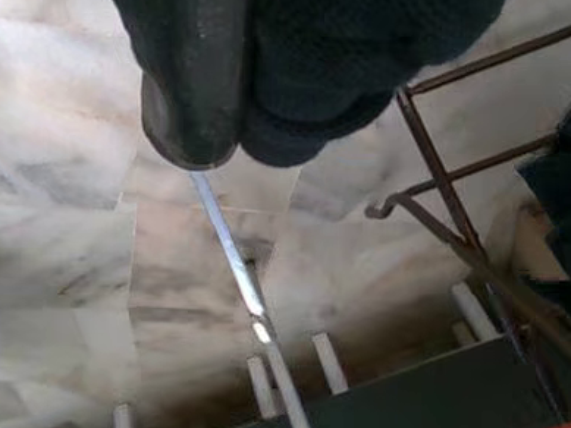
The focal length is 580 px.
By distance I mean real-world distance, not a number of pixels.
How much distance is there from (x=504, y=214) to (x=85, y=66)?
0.962m

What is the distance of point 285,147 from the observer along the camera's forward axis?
0.292ft

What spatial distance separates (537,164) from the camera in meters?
0.345

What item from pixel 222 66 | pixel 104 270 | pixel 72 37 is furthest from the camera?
pixel 104 270

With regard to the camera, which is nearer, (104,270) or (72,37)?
(72,37)

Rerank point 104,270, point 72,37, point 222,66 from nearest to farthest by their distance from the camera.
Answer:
point 222,66 → point 72,37 → point 104,270

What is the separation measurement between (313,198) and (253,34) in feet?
3.550

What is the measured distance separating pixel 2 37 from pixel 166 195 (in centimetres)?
39.7

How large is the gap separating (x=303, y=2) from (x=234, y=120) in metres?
0.023

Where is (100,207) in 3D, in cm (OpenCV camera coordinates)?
(-32.6, -1.1, 100.7)

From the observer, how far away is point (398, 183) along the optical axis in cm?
117.9

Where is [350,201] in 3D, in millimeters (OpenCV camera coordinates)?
(127, -25, 1184)

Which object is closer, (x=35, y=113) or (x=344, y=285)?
(x=35, y=113)

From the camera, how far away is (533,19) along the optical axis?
962 millimetres

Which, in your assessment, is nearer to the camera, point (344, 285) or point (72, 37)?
point (72, 37)

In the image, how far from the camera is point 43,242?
3.379 ft

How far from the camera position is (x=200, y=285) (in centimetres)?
126.7

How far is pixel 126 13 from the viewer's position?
0.227ft

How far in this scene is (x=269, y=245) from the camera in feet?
4.007

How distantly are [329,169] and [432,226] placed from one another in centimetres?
29.7

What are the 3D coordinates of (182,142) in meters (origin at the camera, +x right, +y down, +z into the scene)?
(-0.016, -0.011, 0.088)

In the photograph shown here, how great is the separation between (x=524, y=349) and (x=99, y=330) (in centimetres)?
88.6

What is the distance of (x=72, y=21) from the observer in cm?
74.6
